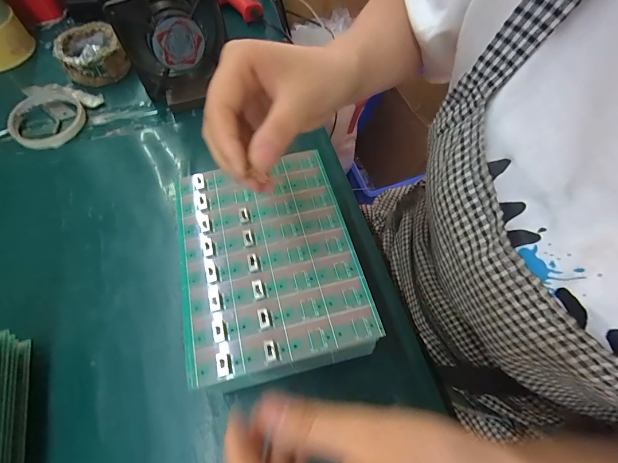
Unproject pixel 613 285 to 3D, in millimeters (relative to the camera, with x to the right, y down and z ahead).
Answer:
(142, 25, 155)

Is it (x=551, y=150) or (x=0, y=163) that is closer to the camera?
(x=551, y=150)

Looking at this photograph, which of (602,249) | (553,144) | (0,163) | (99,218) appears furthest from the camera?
(0,163)

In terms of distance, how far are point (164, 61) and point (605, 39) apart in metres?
0.410

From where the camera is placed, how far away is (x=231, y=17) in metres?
0.500

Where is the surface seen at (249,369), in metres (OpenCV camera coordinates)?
(-0.038, 0.087, 0.209)

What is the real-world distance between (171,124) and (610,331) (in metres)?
0.447

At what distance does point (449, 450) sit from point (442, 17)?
0.289 m

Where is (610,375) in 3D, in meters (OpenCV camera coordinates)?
(0.143, 0.068, 0.157)

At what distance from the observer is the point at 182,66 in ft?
1.356

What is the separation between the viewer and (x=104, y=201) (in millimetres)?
358

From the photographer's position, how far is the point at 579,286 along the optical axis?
164 mm

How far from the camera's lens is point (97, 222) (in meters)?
0.347

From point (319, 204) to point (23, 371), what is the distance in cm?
28.1

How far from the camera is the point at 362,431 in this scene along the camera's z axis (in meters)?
0.159

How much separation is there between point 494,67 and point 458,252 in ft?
0.379

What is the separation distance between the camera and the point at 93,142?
39.5 cm

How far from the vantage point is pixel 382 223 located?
18.25 inches

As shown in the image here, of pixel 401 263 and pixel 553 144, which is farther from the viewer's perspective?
pixel 401 263

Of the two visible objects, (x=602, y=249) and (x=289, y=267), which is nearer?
(x=602, y=249)

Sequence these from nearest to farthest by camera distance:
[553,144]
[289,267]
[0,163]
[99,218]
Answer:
[553,144] → [289,267] → [99,218] → [0,163]

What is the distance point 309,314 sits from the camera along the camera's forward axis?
0.734 feet

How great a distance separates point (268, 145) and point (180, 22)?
0.294m
